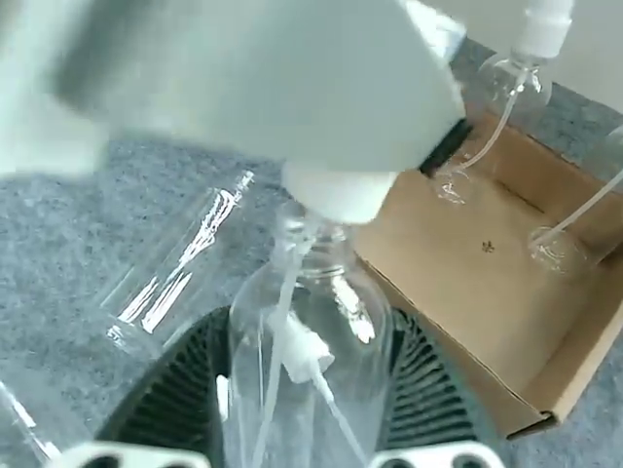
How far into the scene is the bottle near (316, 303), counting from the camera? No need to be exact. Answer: 11 cm
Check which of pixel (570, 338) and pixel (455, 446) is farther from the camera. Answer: pixel (570, 338)
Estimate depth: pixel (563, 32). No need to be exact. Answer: 20 cm
